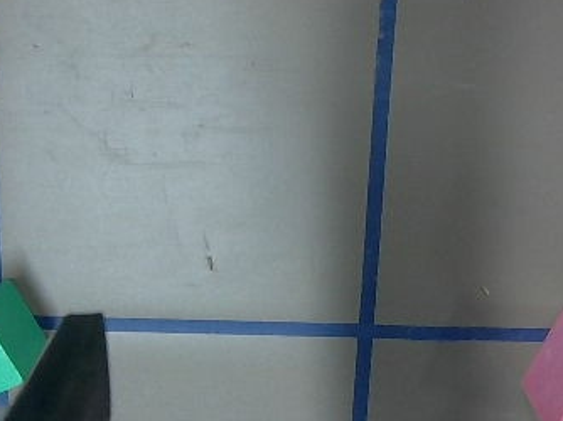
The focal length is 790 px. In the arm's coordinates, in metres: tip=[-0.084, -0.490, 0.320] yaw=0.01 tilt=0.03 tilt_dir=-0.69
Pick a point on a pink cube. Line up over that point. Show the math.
Pink cube: at (552, 381)
Going straight down, the gripper lands at: (305, 79)
Offset right in the picture ≈ 0.150 m
Offset up in the picture ≈ -0.191 m
Picture right, in the arm's axes = (cos(yaw), sin(yaw)) = (cos(0.01), sin(0.01)) = (1.000, 0.010)
Picture up, in the arm's axes = (-sin(yaw), cos(yaw)) = (-0.010, 1.000)
Move = offset right × picture right + offset up × picture up = 0.150 × (1.000, 0.010) + (-0.191) × (-0.010, 1.000) = (0.152, -0.190) m
Target = tip + move = (-0.084, -0.490) + (0.152, -0.190) = (0.068, -0.680) m
Length of the move = √(0.152² + (-0.190)²) = 0.243 m
Lined up before moving (within 0.02 m)? 0.243 ≥ 0.02, so no
